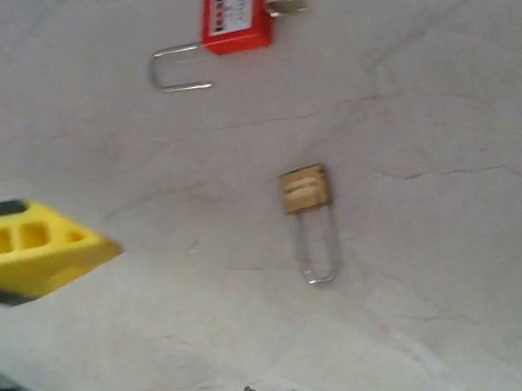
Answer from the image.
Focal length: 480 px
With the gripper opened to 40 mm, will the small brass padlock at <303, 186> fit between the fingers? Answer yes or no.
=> yes
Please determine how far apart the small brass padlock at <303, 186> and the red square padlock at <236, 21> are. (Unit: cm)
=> approx. 11.8 cm
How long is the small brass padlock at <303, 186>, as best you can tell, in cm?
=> approx. 7.2 cm
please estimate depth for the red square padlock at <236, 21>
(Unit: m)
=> approx. 0.311 m
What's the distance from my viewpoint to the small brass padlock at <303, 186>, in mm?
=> approx. 299 mm
